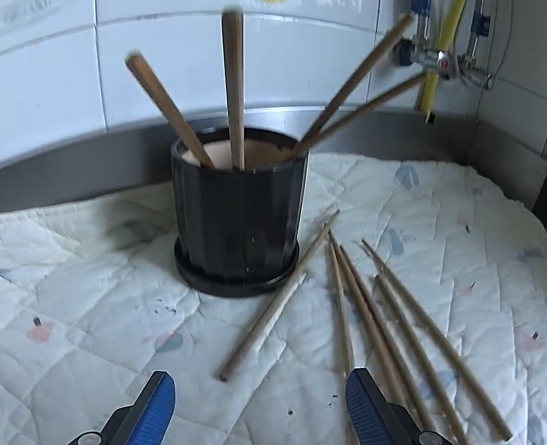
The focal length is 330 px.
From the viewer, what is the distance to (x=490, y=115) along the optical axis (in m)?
0.541

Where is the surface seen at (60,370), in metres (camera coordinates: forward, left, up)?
(0.183, 0.156, -0.099)

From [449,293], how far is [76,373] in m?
0.334

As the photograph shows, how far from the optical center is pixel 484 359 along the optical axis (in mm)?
217

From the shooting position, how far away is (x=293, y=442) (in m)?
0.161

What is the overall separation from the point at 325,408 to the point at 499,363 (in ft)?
0.550

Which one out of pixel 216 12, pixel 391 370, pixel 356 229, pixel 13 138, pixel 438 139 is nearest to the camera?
pixel 391 370

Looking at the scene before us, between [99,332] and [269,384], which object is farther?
[99,332]

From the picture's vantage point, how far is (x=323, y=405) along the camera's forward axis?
0.184 meters

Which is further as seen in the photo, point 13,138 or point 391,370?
point 13,138

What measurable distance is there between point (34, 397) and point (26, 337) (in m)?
0.061

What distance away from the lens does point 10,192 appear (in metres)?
0.235

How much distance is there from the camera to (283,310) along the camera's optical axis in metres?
0.253

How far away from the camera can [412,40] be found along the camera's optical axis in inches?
14.90

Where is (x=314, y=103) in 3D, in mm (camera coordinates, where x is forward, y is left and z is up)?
(390, -51, 150)

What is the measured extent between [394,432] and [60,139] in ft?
1.120

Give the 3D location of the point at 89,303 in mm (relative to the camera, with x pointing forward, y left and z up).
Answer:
(239, 156, -62)

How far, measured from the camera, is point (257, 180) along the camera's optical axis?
0.214 m

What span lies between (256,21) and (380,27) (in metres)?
0.180

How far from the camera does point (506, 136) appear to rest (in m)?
0.509

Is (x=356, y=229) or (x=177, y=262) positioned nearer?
(x=177, y=262)

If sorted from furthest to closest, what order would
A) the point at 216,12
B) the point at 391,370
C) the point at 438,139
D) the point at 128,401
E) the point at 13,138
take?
the point at 438,139
the point at 216,12
the point at 13,138
the point at 391,370
the point at 128,401

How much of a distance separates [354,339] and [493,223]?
0.332m
